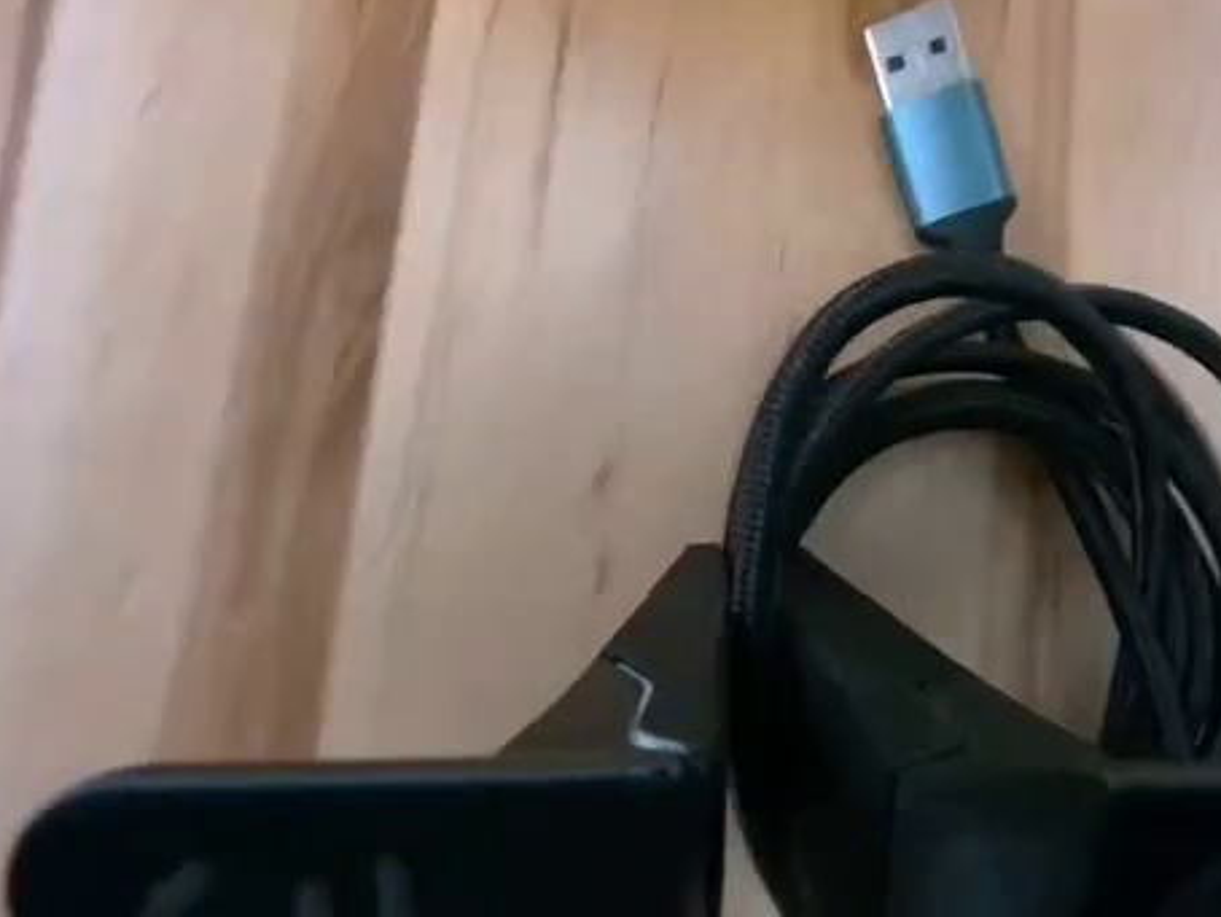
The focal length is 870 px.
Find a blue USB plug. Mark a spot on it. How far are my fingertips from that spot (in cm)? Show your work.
Where the fingertips would meet: at (764, 593), depth ≈ 11.0 cm
Blue USB plug: at (934, 116), depth ≈ 12.4 cm
Ahead = object depth - fingertip depth = 12.4 - 11.0 = 1.4 cm
Right of the fingertips ≈ 2.6 cm
Down from the fingertips ≈ -6.5 cm
Straight-line distance = √(ahead² + right² + down²) = √(1.4² + 2.6² + (-6.5)²) = 7.1 cm
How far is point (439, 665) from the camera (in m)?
0.112
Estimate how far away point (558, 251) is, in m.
0.120
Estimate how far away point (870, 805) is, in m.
0.063
